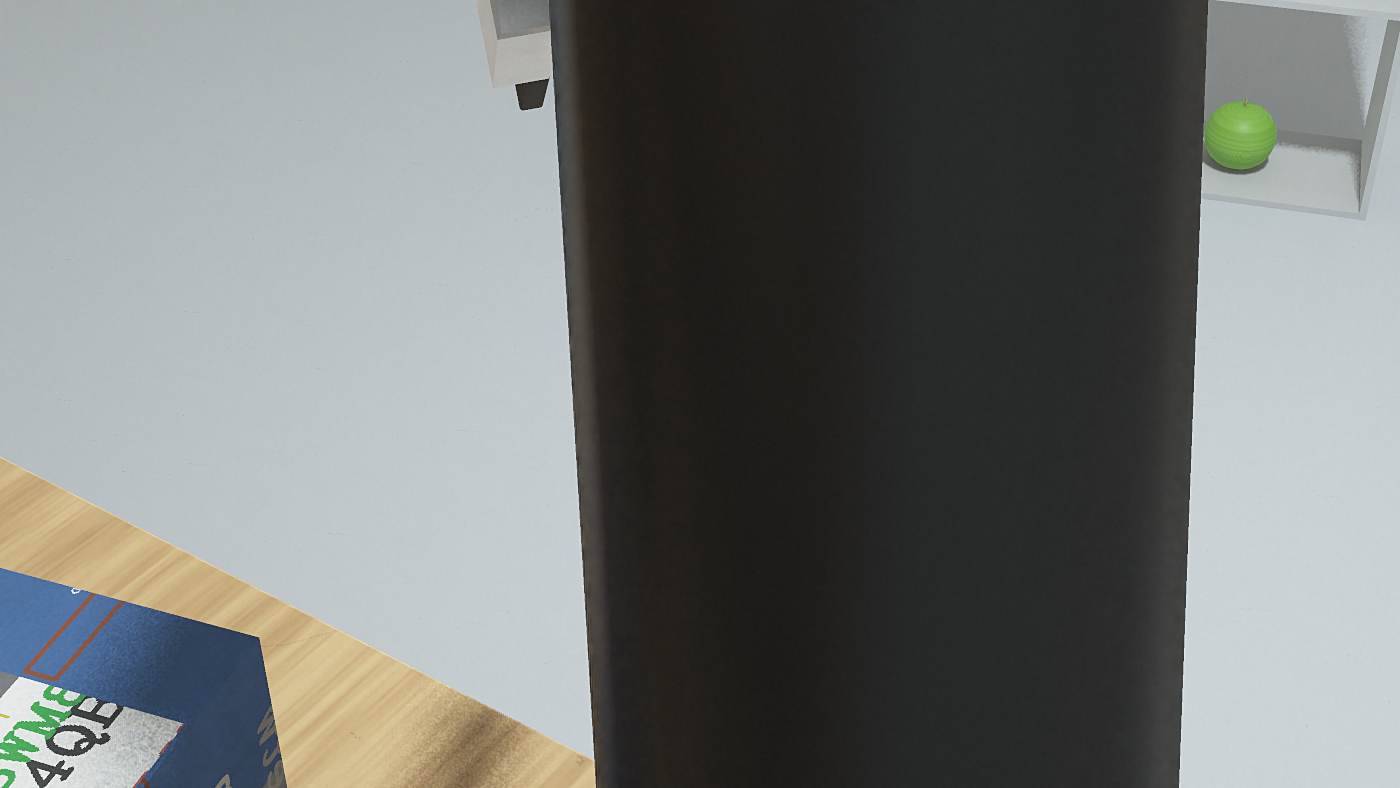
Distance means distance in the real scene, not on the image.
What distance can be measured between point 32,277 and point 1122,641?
1.993 metres

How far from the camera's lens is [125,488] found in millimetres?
1800

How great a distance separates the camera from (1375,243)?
2.106 metres

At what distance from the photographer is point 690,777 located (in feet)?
0.734

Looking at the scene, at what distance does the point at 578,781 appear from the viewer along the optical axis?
1.925ft

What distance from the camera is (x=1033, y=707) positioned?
214 millimetres

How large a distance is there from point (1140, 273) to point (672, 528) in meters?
0.055

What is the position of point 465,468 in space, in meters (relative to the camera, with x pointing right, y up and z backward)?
(-0.209, -0.066, -1.820)

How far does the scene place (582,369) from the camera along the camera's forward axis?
22.8cm

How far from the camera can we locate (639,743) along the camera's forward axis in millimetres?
230

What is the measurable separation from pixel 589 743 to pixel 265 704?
3.824 feet

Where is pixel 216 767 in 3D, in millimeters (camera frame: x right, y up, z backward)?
(-93, -72, -392)

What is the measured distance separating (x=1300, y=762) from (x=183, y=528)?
0.937 m

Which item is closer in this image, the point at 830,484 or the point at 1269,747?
the point at 830,484

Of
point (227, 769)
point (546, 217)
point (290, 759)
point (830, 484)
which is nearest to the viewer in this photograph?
point (830, 484)

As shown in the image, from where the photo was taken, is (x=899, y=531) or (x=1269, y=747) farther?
(x=1269, y=747)

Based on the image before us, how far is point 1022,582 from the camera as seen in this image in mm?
209

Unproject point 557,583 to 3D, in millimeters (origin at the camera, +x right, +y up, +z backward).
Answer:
(-119, -158, -1698)

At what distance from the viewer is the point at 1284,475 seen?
1.806 meters

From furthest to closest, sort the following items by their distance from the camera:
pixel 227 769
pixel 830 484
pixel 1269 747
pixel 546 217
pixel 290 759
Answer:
1. pixel 546 217
2. pixel 1269 747
3. pixel 290 759
4. pixel 227 769
5. pixel 830 484

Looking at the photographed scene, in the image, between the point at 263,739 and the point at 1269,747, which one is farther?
the point at 1269,747

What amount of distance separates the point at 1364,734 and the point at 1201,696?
12.3 centimetres

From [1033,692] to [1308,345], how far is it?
72.28 inches
